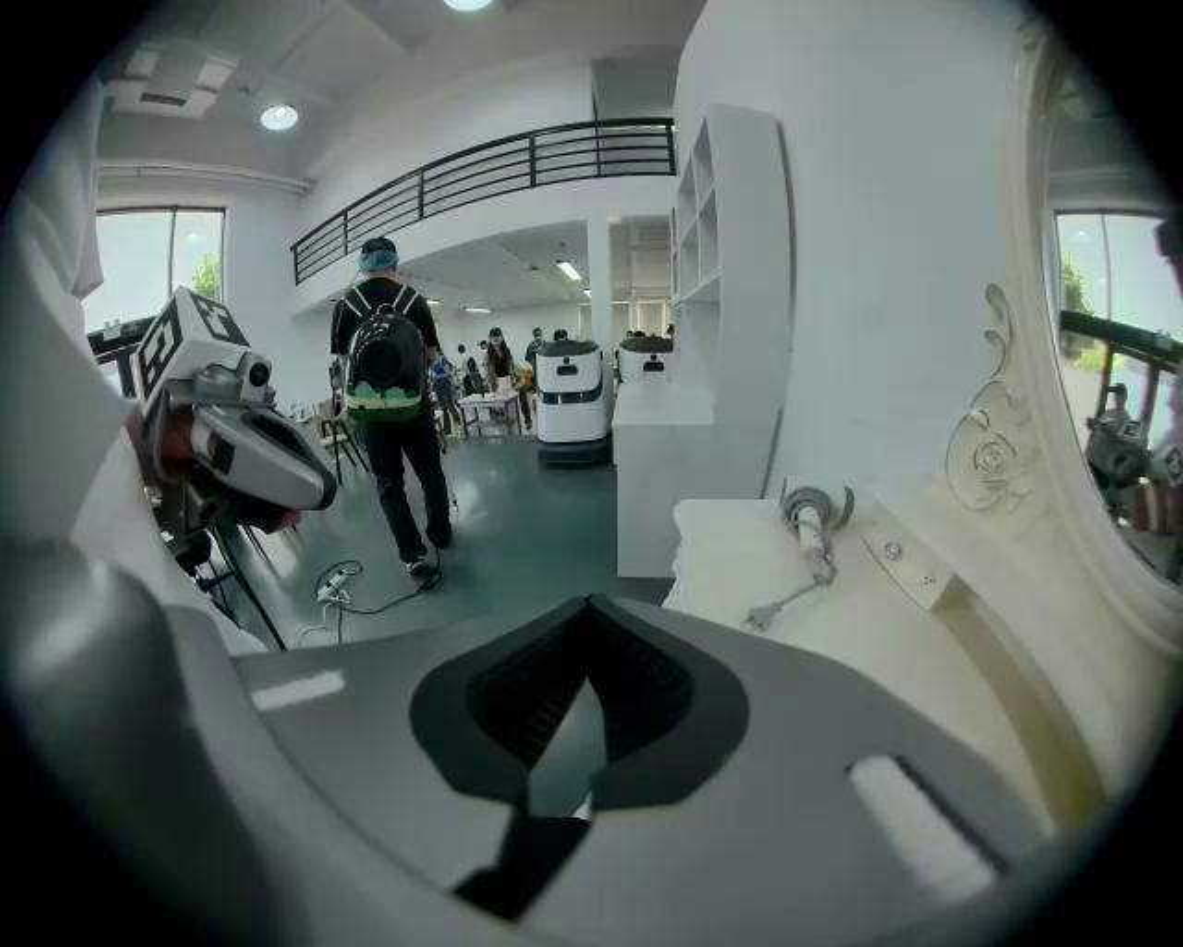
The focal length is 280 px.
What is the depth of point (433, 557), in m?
1.51
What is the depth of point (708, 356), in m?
1.47
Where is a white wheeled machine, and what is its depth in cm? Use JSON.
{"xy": [573, 400], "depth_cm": 228.9}
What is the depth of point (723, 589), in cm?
31.6
